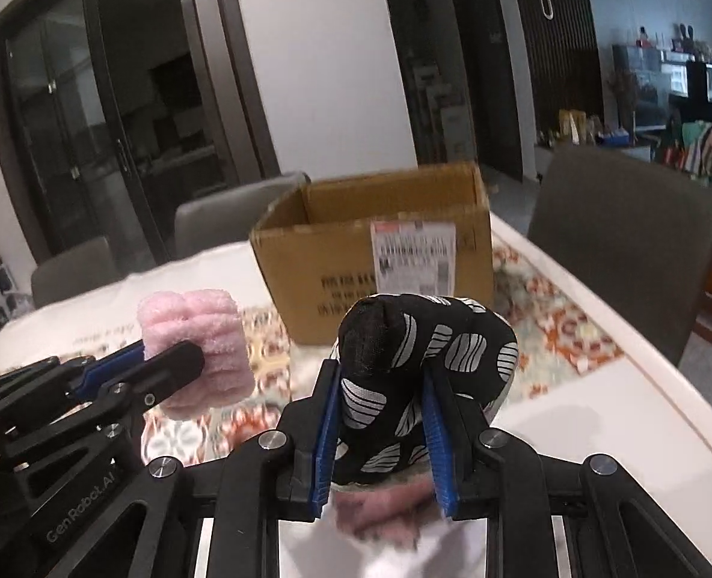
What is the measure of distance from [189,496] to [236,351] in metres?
0.110

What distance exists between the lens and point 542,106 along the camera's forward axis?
2.093m

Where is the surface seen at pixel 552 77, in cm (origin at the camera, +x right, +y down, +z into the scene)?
(133.4, -144.7, 198.4)

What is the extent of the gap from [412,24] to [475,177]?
13.192ft

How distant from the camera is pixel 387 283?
345mm

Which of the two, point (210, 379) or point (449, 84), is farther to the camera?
point (449, 84)

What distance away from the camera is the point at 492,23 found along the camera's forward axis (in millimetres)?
2230

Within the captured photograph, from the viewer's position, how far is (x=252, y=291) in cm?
57.7

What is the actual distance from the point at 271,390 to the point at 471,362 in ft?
0.965

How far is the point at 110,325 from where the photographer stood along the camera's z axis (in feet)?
1.953

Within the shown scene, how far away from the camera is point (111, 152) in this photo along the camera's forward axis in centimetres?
150.8

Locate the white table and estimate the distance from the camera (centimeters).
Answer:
(616, 423), 23.5 centimeters

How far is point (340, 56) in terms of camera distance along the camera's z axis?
127.5cm

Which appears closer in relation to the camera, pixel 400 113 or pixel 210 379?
pixel 210 379

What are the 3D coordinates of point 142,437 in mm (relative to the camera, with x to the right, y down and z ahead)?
(-241, 168, 345)

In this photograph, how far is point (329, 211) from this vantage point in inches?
18.56

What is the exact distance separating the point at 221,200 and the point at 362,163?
85.8 centimetres

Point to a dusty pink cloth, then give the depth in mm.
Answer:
(387, 507), 209 mm

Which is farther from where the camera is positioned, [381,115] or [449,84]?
[449,84]
